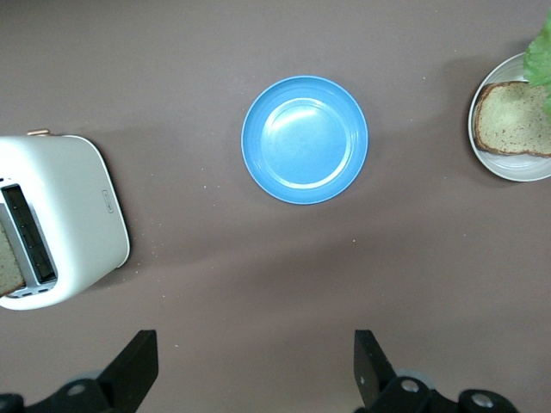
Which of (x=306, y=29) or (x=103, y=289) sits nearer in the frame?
(x=306, y=29)

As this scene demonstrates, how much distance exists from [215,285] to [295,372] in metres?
0.23

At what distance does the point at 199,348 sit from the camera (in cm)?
62.0

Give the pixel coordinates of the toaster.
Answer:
(73,216)

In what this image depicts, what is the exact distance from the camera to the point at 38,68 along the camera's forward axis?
0.53m

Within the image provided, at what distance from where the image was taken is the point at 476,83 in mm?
527

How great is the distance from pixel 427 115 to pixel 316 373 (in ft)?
1.64

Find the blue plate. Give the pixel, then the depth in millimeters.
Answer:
(303,140), 539 millimeters

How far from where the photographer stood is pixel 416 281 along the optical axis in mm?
590

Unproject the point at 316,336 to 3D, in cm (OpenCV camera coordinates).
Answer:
(7.0, 23.4, 61.3)

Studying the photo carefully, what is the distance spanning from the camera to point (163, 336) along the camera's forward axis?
0.62 metres

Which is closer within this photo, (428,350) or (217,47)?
(217,47)

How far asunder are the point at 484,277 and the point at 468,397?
584 mm

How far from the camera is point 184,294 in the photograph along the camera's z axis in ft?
1.97

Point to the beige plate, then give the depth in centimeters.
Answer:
(516, 166), 54.1 centimeters

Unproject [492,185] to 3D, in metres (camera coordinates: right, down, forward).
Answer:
(0.362, -0.042, 0.558)

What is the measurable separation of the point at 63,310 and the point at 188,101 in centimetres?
44.2

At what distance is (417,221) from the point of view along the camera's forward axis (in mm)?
570

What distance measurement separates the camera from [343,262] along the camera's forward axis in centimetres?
58.5
